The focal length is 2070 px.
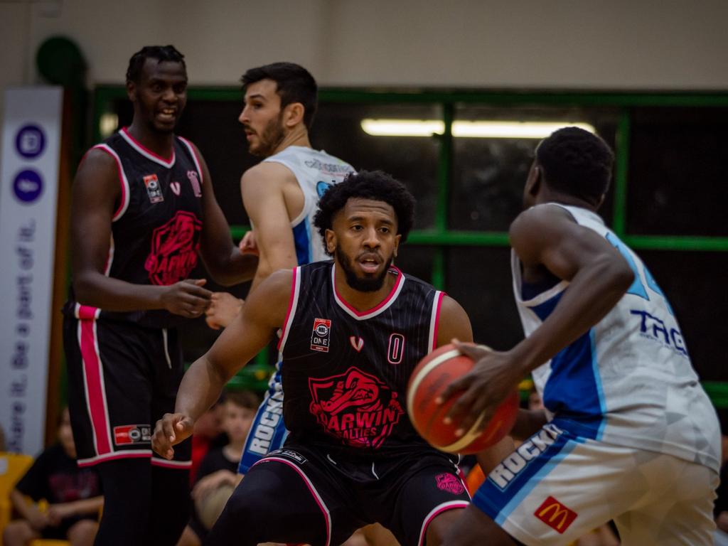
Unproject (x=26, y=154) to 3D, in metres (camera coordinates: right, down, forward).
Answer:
(-2.55, -0.90, 15.65)

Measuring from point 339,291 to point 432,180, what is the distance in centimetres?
801

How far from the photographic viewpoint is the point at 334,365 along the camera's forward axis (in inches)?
286

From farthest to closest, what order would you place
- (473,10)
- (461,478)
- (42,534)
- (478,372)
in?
(473,10), (42,534), (461,478), (478,372)

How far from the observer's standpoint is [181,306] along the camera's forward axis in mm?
7570

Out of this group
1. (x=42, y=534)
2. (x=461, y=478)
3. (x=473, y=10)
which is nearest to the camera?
(x=461, y=478)

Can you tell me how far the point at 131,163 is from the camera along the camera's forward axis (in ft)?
27.6

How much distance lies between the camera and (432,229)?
15.3 metres

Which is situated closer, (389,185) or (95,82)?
(389,185)

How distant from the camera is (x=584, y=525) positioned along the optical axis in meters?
5.75

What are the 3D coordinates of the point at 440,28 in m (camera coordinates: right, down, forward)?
(0.56, -1.80, 15.27)

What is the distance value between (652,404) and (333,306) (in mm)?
1801

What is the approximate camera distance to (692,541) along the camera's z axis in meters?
5.99

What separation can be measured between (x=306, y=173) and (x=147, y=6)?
775cm

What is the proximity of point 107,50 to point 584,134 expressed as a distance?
9.73 metres

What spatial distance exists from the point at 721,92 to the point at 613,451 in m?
9.22

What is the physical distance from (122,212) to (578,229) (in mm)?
2872

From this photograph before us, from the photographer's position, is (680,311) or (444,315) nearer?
(444,315)

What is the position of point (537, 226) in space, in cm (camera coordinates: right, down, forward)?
(51, -14, 604)

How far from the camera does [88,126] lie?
1603cm

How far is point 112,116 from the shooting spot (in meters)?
16.1

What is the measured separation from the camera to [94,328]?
8234 millimetres

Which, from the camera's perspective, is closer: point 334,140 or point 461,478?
point 461,478
